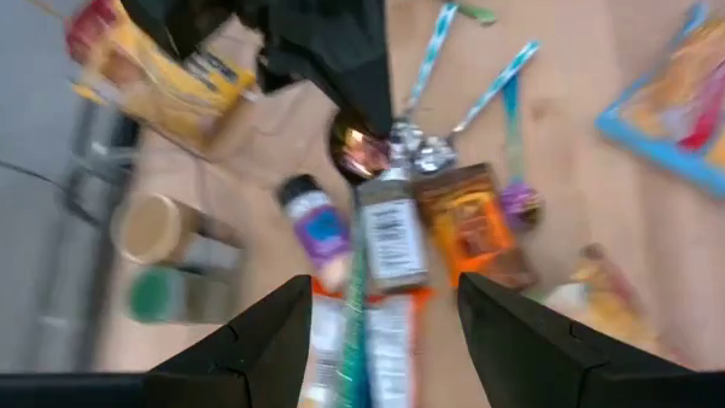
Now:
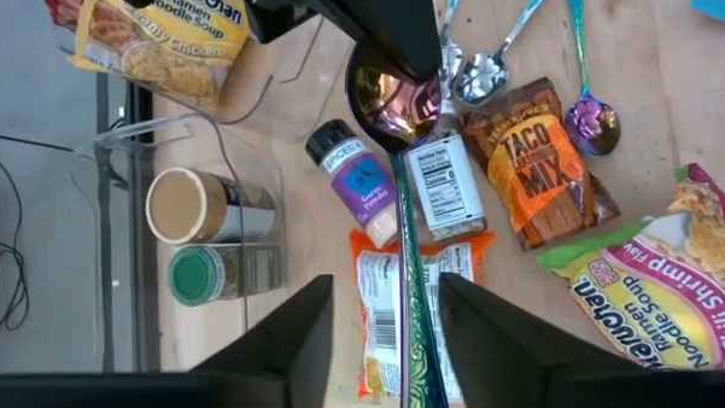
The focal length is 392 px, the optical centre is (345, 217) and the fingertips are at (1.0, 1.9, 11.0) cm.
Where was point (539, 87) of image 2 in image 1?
[481, 170]
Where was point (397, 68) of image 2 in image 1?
[364, 129]
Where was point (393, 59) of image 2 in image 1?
[362, 122]
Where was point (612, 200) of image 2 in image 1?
[534, 270]
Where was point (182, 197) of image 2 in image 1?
[156, 220]
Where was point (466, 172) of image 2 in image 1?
[415, 232]
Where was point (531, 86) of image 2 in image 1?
[474, 168]
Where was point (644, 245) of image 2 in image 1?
[554, 307]
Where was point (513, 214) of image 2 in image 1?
[452, 272]
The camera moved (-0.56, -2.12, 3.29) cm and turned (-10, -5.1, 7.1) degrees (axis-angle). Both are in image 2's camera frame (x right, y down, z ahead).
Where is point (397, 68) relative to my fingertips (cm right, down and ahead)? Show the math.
Match in image 1: (364, 129)
Lens distortion: small
Corrected for the turn = (364, 129) rotated by (10, 5.1, -7.1) degrees = (385, 48)
Shift in y = 48 - 68 = -20 px
Pixels from centre = 48 - 217 = -169 px
Depth = (focal length * move down - pixels from centre * move ahead) / shift = (392 * (-2.12) - (-169) * 3.29) / (-20) = (-831.04 - (-556.01)) / (-20) = -275.03 / (-20) = 13.8 cm
Right of the camera = (x - centre x) * depth / focal length = (397 - 345) * 13.8 / 392 = 1.8 cm
Down from the camera = (y - centre y) * depth / focal length = (68 - 217) * 13.8 / 392 = -5.2 cm
From the fingertips = (right, down, depth) - fingertips = (1.8, -5.2, 13.8) - (1.0, 1.9, 11.0) = (0.8, -7.1, 2.8) cm
Between the fingers? no
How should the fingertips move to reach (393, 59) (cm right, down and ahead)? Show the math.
Match in image 1: (362, 122)
Lens distortion: small
Corrected for the turn = (362, 122) rotated by (10, 5.1, -7.1) degrees = (382, 41)
Shift in y = 41 - 59 = -18 px
Pixels from centre = 41 - 217 = -176 px
Depth = (focal length * move down - pixels from centre * move ahead) / shift = (392 * (-2.12) - (-176) * 3.29) / (-18) = (-831.04 - (-579.04)) / (-18) = -252 / (-18) = 14.0 cm
Right of the camera = (x - centre x) * depth / focal length = (393 - 345) * 14.0 / 392 = 1.7 cm
Down from the camera = (y - centre y) * depth / focal length = (59 - 217) * 14.0 / 392 = -5.6 cm
From the fingertips = (right, down, depth) - fingertips = (1.7, -5.6, 14.0) - (1.0, 1.9, 11.0) = (0.7, -7.5, 3.0) cm
Between the fingers? no
